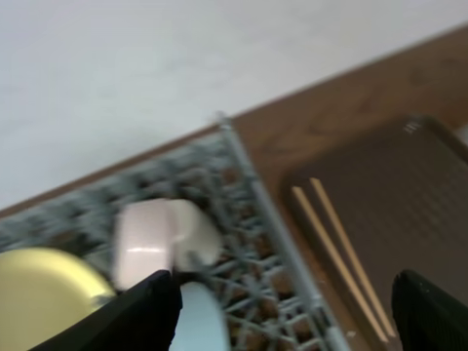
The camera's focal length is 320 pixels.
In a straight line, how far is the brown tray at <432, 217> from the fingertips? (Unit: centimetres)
41.8 cm
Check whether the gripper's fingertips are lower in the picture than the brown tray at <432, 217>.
Yes
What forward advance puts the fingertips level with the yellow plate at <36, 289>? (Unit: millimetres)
172 mm
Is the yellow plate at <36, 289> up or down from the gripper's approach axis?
Down
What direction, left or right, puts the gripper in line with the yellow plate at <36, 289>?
Left
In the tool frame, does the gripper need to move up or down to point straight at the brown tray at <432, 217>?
Down
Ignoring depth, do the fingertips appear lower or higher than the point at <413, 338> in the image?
Higher
